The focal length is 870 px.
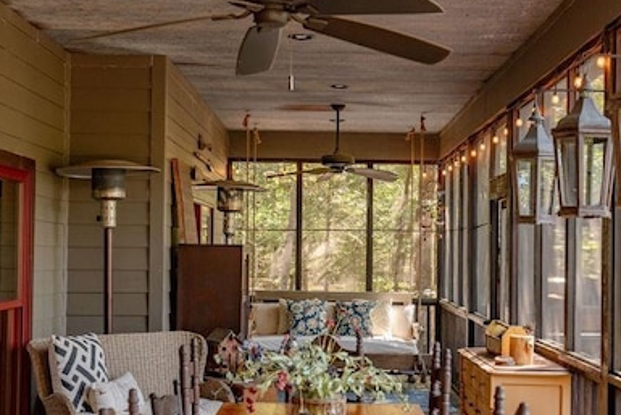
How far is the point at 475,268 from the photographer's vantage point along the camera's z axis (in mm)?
8846

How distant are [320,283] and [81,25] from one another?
6239 mm

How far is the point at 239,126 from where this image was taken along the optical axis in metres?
11.2

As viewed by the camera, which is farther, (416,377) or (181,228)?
(416,377)

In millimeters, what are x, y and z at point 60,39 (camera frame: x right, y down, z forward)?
(-1773, -1189, 6332)

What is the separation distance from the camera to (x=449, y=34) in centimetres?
603

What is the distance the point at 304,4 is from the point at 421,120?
7493mm

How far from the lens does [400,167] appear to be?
11719 mm

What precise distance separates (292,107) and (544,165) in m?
5.62

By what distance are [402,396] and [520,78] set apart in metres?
3.88

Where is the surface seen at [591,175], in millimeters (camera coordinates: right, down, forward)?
(1063, -122, 3288)

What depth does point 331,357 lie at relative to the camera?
11.2 feet

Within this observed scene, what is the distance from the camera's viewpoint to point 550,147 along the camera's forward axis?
4.23 metres

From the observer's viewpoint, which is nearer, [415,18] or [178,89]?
[415,18]

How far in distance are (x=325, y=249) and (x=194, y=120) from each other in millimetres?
3685

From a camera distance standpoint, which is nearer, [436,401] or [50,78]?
[436,401]

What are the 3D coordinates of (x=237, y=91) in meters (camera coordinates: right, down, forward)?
(-0.70, -1.12, 8.54)

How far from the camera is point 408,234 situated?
11607 mm

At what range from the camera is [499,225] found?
24.6 ft

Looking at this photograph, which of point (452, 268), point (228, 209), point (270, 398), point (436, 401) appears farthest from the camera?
point (452, 268)

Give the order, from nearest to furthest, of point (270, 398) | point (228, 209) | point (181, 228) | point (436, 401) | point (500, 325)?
point (436, 401), point (270, 398), point (500, 325), point (181, 228), point (228, 209)

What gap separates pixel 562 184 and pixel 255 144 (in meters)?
7.84

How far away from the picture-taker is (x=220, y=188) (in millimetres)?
8486
